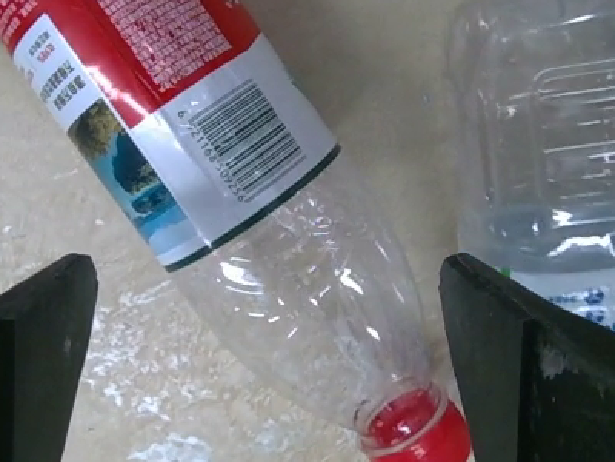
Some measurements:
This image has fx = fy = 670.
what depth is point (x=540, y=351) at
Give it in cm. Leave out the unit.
9.8
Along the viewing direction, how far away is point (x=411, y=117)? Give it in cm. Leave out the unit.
21.9
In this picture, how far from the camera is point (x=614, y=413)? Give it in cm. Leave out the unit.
7.8
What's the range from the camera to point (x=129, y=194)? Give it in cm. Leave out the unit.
17.2
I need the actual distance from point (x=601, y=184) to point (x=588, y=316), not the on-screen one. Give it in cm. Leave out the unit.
3.3
